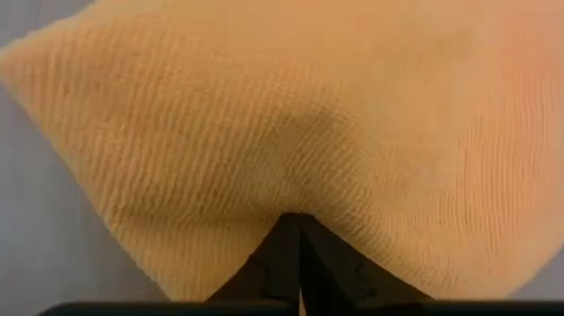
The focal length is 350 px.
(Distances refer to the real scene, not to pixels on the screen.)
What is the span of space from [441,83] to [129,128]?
4.10 inches

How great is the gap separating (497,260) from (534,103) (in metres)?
0.064

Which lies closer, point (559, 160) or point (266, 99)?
point (266, 99)

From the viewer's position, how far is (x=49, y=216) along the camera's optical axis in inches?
3.00

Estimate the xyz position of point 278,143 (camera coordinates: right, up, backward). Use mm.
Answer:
(-1, 4, -92)

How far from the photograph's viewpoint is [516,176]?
127 millimetres

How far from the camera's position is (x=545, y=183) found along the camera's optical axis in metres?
0.134

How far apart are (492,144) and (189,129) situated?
0.107m

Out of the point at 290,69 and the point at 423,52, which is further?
the point at 423,52

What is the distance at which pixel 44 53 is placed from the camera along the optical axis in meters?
0.076

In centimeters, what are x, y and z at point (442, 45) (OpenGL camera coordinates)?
(5.7, 4.0, -12.7)

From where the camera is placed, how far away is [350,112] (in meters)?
0.098

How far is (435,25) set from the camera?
127mm

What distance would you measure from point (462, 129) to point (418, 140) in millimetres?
24

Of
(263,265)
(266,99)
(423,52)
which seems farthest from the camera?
(423,52)

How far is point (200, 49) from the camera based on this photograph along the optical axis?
0.285 ft

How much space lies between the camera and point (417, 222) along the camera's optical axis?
0.109 m

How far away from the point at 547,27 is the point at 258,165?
14.0cm

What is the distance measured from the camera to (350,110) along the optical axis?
0.325ft

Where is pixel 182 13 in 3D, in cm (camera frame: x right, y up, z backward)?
(-2.5, 3.6, -8.7)

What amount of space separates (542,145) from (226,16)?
0.415 ft

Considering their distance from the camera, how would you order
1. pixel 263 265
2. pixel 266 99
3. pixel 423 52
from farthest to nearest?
pixel 423 52, pixel 266 99, pixel 263 265

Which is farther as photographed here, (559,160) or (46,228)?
(559,160)
